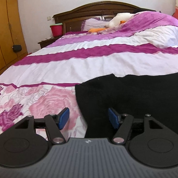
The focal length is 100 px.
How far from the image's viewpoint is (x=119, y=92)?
0.193 m

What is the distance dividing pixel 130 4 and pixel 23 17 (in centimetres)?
244.8

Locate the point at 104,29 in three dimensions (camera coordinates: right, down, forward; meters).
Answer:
(0.212, -0.808, 1.220)

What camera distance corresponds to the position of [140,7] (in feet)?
4.506

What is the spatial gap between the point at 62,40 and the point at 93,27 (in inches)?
28.60

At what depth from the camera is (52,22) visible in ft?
5.739

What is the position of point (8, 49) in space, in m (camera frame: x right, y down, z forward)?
(-1.658, -0.793, 1.487)

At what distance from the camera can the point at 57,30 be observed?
166.6 centimetres

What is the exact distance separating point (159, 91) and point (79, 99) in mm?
176

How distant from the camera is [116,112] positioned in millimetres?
118

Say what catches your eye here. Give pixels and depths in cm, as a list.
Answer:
- bed [75,65]: 36.5 cm

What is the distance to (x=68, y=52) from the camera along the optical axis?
0.578 m

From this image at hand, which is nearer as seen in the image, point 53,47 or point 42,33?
point 53,47

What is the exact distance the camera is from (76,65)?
0.364m

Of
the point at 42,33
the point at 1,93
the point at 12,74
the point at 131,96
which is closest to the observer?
the point at 131,96

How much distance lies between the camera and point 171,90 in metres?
0.181

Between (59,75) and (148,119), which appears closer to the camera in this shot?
(148,119)

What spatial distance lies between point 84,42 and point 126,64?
0.592 meters
